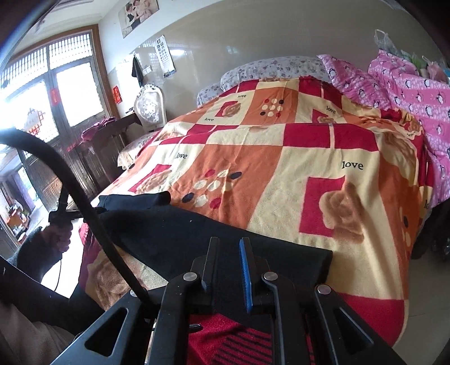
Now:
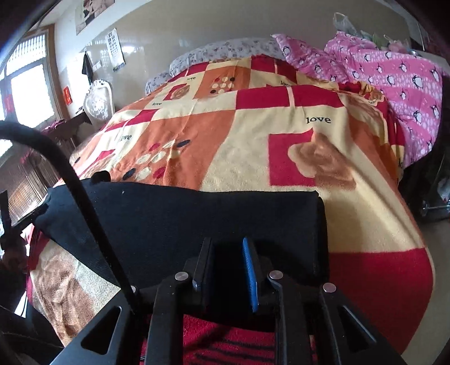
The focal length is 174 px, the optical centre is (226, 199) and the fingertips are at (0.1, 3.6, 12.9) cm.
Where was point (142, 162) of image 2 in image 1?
[199, 188]
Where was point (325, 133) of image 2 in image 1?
[355, 182]
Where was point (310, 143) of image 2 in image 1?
[340, 191]
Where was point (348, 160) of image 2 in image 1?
[365, 214]
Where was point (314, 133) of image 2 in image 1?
[345, 182]
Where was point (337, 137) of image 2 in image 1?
[363, 187]
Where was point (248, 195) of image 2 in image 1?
[276, 241]
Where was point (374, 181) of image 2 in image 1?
[380, 236]
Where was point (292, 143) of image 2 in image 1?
[325, 191]
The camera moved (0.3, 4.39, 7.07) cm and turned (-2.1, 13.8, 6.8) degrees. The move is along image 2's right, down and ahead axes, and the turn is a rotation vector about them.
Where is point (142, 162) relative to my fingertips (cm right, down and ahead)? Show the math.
In image 1: (199, 188)
Lens distortion: too large to triangulate
Depth: about 30.4 cm
Right of the camera: about -16.2 cm
Down from the camera: about -7.1 cm
From the fingertips = (right, down, depth) - fingertips = (-16.2, -7.1, 30.4) - (0.1, 3.6, 12.9) = (-16.3, -10.7, 17.5) cm
Between the fingers? no
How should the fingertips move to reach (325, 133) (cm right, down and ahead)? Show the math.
In image 1: (355, 182)
Lens distortion: too large to triangulate
Depth: about 24.4 cm
Right of the camera: about 16.9 cm
Down from the camera: about -11.2 cm
From the fingertips = (right, down, depth) - fingertips = (16.9, -11.2, 24.4) - (0.1, 3.6, 12.9) = (16.8, -14.8, 11.5) cm
Between the fingers? no
